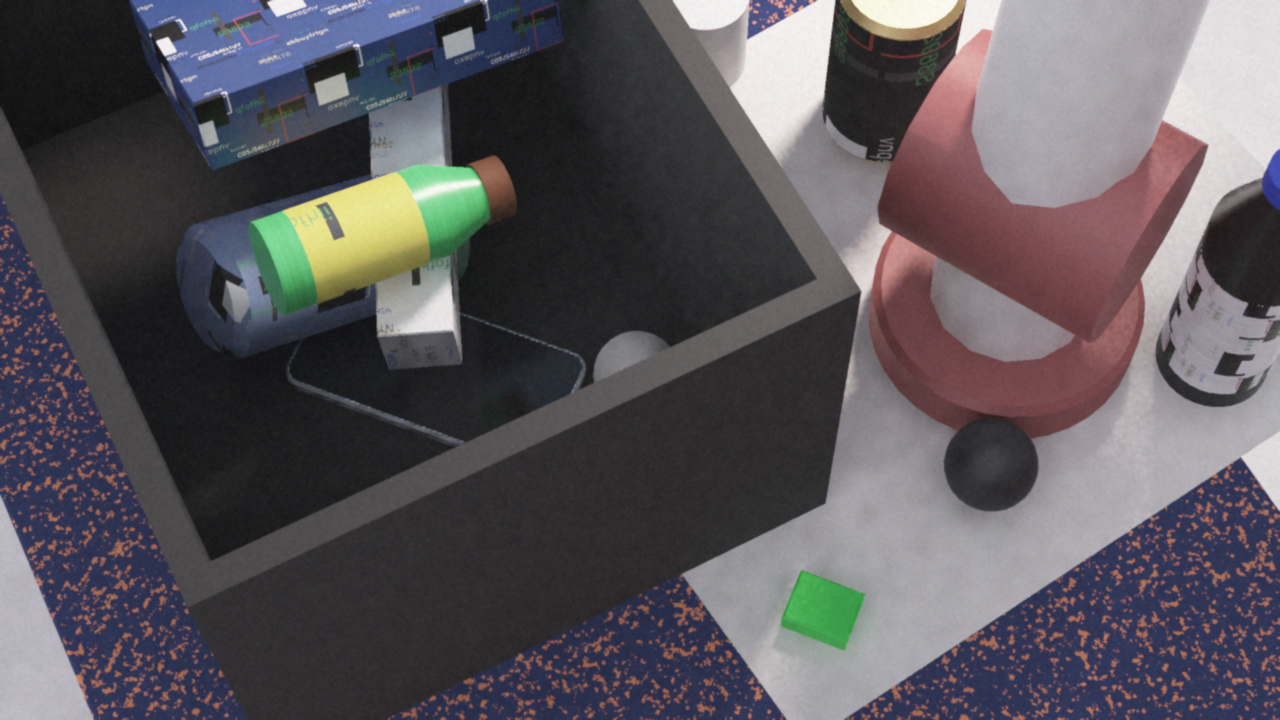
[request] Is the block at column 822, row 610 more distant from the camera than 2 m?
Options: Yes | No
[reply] No
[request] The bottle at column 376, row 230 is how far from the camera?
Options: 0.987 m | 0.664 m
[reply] 0.987 m
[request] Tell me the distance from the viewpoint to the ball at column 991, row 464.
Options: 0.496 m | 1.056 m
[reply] 1.056 m
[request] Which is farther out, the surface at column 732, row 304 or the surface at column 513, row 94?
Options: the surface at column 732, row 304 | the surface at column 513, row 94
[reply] the surface at column 513, row 94
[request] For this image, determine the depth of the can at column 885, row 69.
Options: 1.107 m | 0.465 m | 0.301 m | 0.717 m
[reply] 1.107 m
